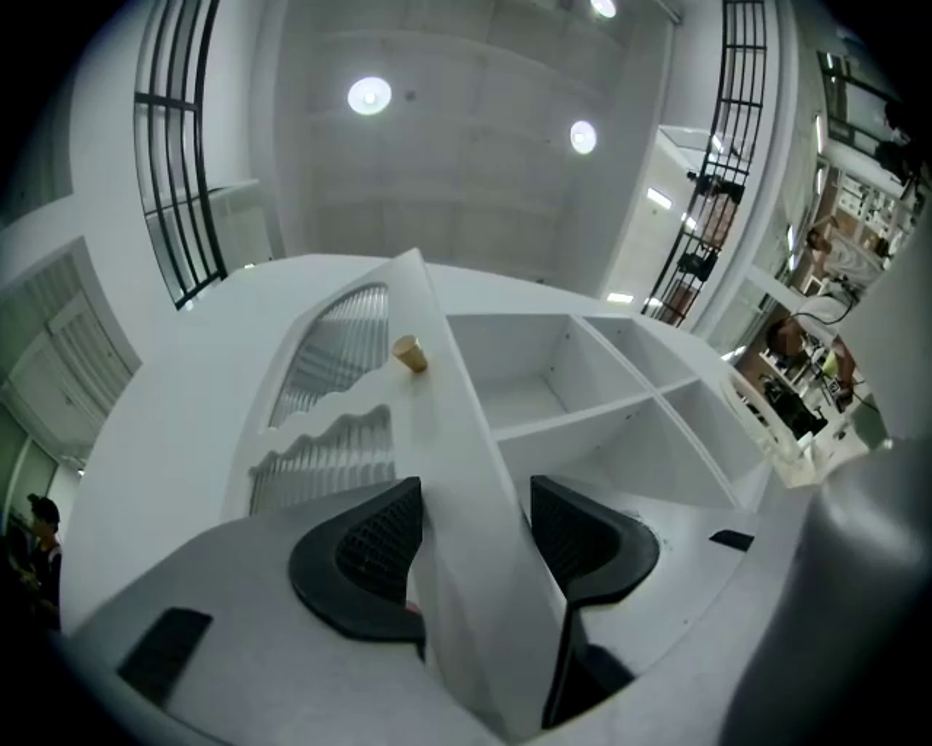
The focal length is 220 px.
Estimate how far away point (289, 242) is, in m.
2.212
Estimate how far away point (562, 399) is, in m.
0.633
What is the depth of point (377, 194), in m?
2.889
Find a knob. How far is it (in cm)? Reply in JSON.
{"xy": [409, 354], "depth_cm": 12.5}
